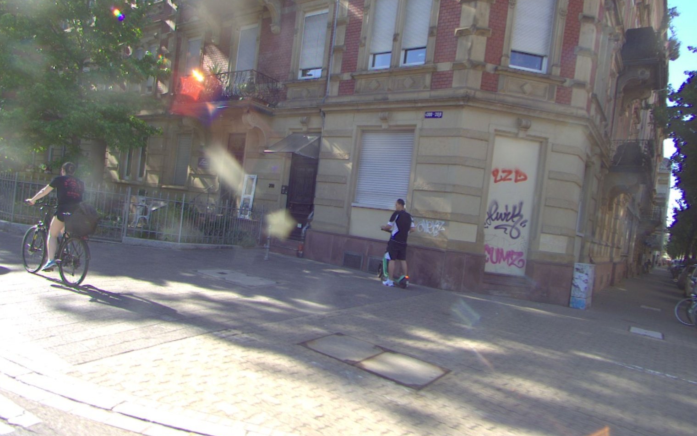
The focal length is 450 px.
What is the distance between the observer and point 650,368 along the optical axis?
238 inches

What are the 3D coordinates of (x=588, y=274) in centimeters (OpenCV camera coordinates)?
(567, 129, 1088)

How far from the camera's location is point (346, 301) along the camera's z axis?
25.0ft

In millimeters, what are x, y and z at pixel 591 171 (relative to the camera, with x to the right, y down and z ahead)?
(7104, -1294, 13543)

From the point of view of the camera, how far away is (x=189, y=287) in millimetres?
7152

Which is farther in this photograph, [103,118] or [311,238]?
[103,118]

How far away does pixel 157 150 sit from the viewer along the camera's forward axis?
57.3 ft

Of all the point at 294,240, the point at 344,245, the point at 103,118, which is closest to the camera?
the point at 344,245

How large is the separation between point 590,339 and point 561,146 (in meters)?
5.24

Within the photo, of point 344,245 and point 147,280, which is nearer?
point 147,280

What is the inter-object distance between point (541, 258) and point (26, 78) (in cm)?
1497

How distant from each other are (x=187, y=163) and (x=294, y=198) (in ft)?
18.2

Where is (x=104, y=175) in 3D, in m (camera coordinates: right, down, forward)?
(-10.97, -1.84, 19.94)

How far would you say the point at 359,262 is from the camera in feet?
38.5

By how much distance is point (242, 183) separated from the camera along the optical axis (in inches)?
585

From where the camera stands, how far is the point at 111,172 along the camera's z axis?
63.6 ft

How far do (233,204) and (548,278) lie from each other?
989cm

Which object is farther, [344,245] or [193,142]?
[193,142]

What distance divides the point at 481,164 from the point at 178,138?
11851mm

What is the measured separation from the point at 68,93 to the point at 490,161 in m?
12.3

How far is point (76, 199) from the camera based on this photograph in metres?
6.35

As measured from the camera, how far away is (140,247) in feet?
35.9

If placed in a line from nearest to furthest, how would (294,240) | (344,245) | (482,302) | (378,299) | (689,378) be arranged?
(689,378) → (378,299) → (482,302) → (344,245) → (294,240)
